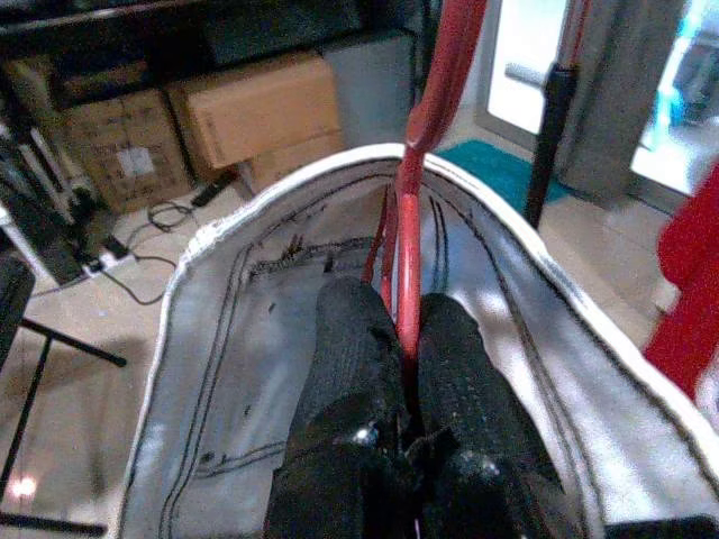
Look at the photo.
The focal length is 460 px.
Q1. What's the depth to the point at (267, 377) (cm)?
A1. 13.9 cm.

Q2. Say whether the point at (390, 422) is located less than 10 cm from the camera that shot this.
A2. yes

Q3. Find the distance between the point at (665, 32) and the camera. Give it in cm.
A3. The camera is 100.5 cm from the point at (665, 32).

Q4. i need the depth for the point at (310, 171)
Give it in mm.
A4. It's about 103 mm away.

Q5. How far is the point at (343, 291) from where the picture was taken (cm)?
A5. The point at (343, 291) sits about 8.5 cm away.

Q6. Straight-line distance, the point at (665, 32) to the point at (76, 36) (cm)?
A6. ~132.0 cm

